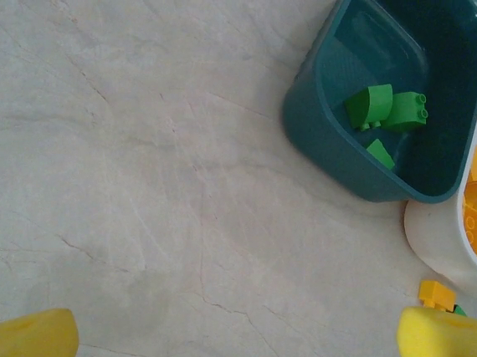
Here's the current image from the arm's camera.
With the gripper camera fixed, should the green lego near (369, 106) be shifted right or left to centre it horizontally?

Left

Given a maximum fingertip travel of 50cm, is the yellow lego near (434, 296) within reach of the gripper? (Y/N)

Y

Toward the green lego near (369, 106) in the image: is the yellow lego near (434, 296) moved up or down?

Up

